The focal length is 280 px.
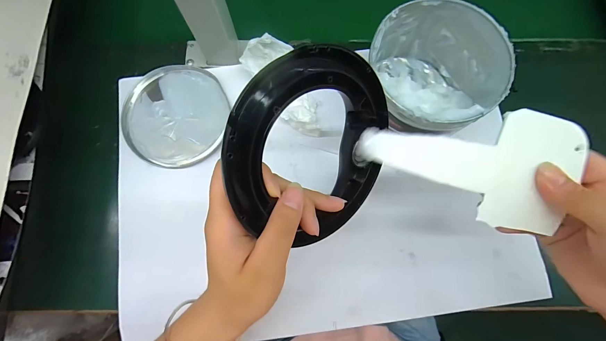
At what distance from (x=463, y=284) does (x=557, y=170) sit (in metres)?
0.181

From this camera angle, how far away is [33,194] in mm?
336

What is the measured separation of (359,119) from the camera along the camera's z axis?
8.04 inches

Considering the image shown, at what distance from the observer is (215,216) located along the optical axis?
0.165 meters

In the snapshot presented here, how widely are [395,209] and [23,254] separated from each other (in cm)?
44.0

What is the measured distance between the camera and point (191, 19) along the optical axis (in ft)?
0.948

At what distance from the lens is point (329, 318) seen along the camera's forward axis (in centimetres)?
30.4

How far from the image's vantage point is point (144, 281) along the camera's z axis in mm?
330

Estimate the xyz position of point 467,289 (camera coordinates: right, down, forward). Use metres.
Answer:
(0.186, 0.134, 0.313)

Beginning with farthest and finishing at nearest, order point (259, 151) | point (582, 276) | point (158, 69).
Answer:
point (158, 69) → point (582, 276) → point (259, 151)

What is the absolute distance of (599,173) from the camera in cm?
19.0

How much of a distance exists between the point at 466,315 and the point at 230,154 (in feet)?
3.706

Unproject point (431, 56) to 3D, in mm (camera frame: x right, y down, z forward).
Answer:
(161, -142, 345)

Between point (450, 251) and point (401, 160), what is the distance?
18.9 cm

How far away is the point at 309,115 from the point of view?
0.328 metres

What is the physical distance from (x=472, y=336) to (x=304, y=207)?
42.96 inches

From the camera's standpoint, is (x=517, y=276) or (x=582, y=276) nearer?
(x=582, y=276)

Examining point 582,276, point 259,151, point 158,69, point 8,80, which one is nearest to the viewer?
point 259,151

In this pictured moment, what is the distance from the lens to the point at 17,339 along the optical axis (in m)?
0.648

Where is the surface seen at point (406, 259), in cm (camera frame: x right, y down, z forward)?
(11.9, 10.2, 31.5)

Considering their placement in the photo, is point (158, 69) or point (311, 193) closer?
point (311, 193)

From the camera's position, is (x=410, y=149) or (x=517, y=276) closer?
(x=410, y=149)

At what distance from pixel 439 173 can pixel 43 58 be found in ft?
1.358
